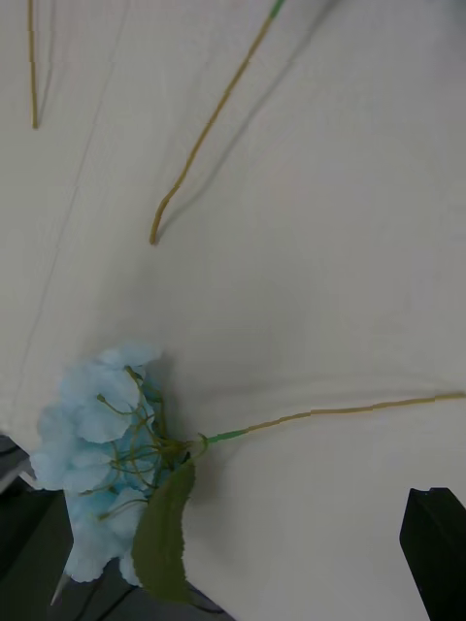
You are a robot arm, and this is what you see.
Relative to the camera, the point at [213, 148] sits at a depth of 0.252 m.
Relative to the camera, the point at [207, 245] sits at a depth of 0.269 m.
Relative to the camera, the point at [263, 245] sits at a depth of 0.254 m.
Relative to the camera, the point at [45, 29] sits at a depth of 0.278 m.
